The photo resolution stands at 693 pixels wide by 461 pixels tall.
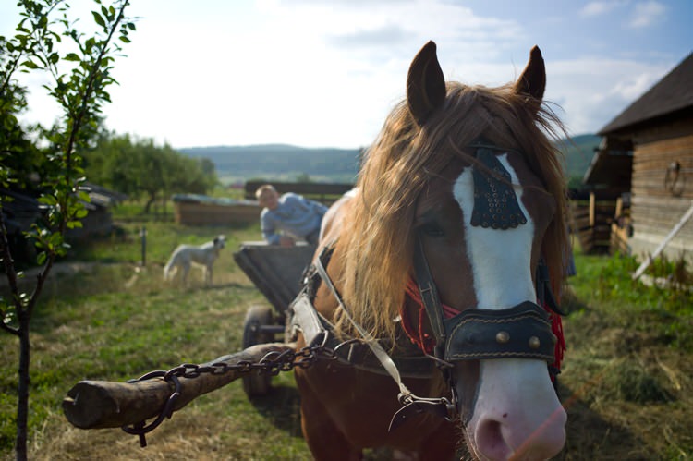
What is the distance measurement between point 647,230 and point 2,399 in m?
12.4

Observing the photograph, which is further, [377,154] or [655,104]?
[655,104]

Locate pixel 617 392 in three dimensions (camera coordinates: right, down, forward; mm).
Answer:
(2578, 1537, 4062)

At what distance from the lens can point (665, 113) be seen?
8891 mm

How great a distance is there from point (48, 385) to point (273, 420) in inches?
83.0

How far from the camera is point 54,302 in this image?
6613 millimetres

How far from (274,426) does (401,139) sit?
9.84 ft

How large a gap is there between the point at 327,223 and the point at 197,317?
4.34 meters

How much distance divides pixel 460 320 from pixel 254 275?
2960mm

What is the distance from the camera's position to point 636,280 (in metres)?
7.12

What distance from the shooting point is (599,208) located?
14141mm

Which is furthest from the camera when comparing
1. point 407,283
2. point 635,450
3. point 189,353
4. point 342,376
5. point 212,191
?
point 212,191

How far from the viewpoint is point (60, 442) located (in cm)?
297

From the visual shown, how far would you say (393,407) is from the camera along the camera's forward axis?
1.93 meters

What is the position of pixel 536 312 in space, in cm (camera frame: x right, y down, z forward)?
(52, 23, 117)

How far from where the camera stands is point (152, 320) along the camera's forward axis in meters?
6.34

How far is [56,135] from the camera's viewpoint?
6.70ft

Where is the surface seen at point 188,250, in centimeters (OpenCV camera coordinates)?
(-340, 44, 916)

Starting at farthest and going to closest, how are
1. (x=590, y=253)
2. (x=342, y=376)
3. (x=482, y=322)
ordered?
(x=590, y=253) > (x=342, y=376) > (x=482, y=322)

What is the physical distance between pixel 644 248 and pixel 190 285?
1065 centimetres

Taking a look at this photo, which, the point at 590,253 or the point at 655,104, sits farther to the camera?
the point at 590,253

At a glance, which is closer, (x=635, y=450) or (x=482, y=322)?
(x=482, y=322)

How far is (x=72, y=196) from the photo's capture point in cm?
210
